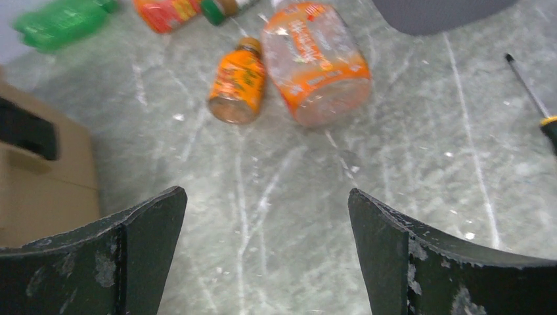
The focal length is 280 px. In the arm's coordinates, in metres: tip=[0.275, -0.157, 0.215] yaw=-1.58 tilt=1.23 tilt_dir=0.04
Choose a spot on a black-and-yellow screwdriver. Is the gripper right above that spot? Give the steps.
Black-and-yellow screwdriver: pixel (548, 125)
Where the gripper would land: (296, 230)
Error right in the image ≈ 0.287 m
Error up in the image ≈ 0.112 m
Image right, in the arm's axes = (cos(yaw), sin(yaw)) = (cos(-1.58), sin(-1.58)) = (-0.009, -1.000)
Image up, in the arm's axes = (-sin(yaw), cos(yaw)) = (1.000, -0.009)
Move = error right × image right + error up × image up = 0.287 × (-0.009, -1.000) + 0.112 × (1.000, -0.009) = (0.109, -0.288) m
New position = tip + move = (0.275, -0.157) + (0.109, -0.288) = (0.384, -0.445) m
Length of the move = √(0.109² + (-0.288)²) = 0.308 m
Lined up (within 0.02 m)? 0.308 ≥ 0.02, so no
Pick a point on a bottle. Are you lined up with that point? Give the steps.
Bottle: pixel (320, 75)
Where the gripper would land: (296, 230)
Error right in the image ≈ 0.035 m
Error up in the image ≈ 0.160 m
Image right, in the arm's axes = (cos(yaw), sin(yaw)) = (cos(-1.58), sin(-1.58)) = (-0.009, -1.000)
Image up, in the arm's axes = (-sin(yaw), cos(yaw)) = (1.000, -0.009)
Move = error right × image right + error up × image up = 0.035 × (-0.009, -1.000) + 0.160 × (1.000, -0.009) = (0.160, -0.036) m
New position = tip + move = (0.275, -0.157) + (0.160, -0.036) = (0.435, -0.193) m
Length of the move = √(0.160² + (-0.036)²) = 0.164 m
Lined up (within 0.02 m)? 0.164 ≥ 0.02, so no
